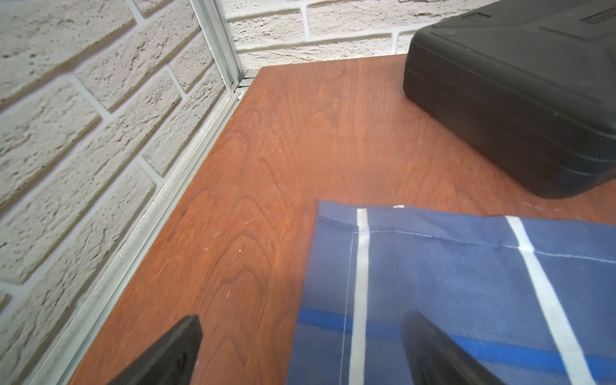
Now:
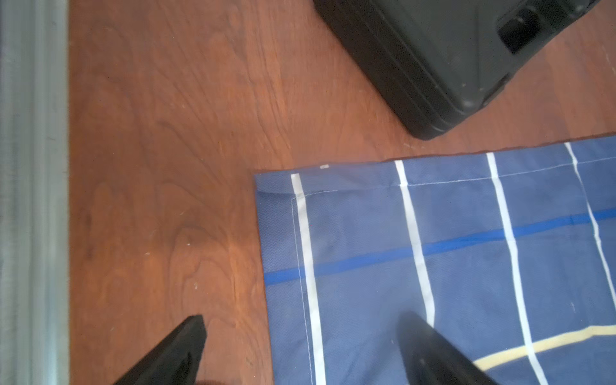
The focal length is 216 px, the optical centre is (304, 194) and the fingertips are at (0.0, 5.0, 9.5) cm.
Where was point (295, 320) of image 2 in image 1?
out of view
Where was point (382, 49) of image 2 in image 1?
[474, 100]
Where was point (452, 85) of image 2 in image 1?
[582, 107]
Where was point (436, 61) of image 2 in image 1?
[550, 88]
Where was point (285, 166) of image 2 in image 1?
[353, 201]
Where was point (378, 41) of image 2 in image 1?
[468, 94]
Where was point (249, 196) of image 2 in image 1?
[309, 221]
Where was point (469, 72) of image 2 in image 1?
[609, 91]
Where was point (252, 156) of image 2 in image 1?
[322, 189]
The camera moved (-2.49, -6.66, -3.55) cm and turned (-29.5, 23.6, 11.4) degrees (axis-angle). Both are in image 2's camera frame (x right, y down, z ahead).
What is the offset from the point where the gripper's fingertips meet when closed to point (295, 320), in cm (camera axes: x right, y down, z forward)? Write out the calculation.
Same point in image 1: out of view, so can't triangulate
Depth ~ 18.8 cm
Right of the camera ~ -0.9 cm
Down from the camera ~ 10.2 cm
Offset = (right, down, depth) - fingertips = (-0.9, 10.2, 18.8) - (0.0, 5.0, 9.5) = (-0.9, 5.2, 9.3) cm
Between the fingers? no
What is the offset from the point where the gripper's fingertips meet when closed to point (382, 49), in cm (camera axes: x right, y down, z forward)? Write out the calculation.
Same point in image 1: (474, 100)
Lens distortion: small
With the camera's turn undone = (474, 100) rotated by (29.5, -23.6, -11.4) degrees = (367, -75)
Parallax in y = -75 - 49 = -124 px
Pixels from centre = -75 - 194 = -269 px
Depth = (focal length * move down - pixels from centre * move ahead) / parallax = (216 * (-6.66) - (-269) * (-3.55)) / (-124) = (-1438.56 - 954.95) / (-124) = -2393.51 / (-124) = 19.3 cm
Right of the camera ~ 7.0 cm
Down from the camera ~ -12.1 cm
Offset = (right, down, depth) - fingertips = (7.0, -12.1, 19.3) - (0.0, 5.0, 9.5) = (7.0, -17.1, 9.8) cm
Between the fingers? no
